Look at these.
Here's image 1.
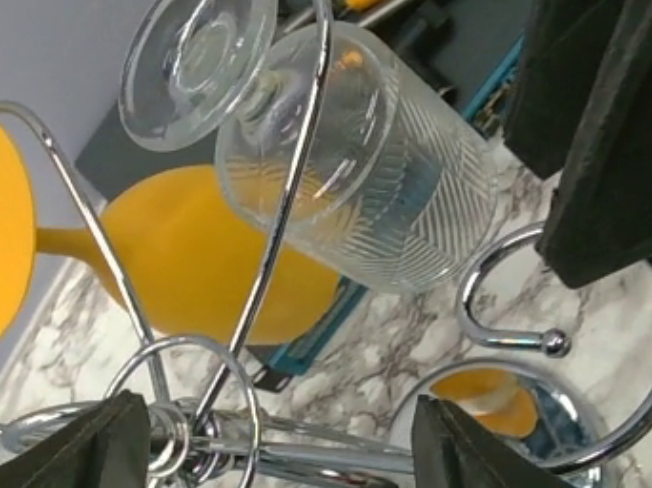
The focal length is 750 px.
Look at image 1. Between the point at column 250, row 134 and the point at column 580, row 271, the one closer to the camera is the point at column 580, row 271.
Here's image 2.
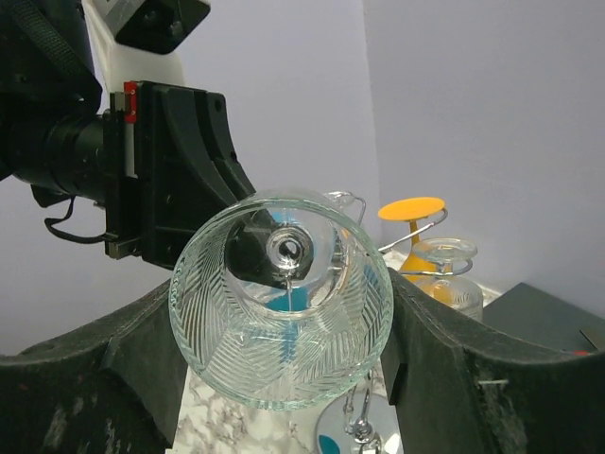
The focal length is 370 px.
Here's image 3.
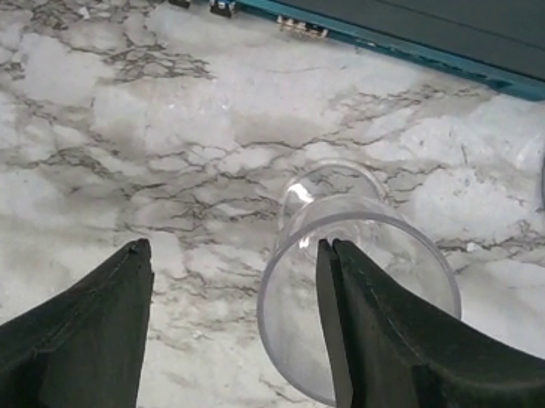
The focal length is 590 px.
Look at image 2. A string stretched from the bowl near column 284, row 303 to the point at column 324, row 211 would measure 0.048 metres.
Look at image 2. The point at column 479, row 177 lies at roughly 0.732 metres from the camera.
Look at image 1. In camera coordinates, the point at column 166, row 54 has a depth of 0.207 metres.
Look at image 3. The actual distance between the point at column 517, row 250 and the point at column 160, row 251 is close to 0.220 metres.
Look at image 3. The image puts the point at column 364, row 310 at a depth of 0.106 metres.
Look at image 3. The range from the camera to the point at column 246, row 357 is 0.377 metres.
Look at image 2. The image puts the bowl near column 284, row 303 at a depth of 0.142 metres.
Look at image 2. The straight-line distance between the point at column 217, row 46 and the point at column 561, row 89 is 0.561 metres.
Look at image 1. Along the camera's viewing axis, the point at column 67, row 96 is 0.639 metres out.
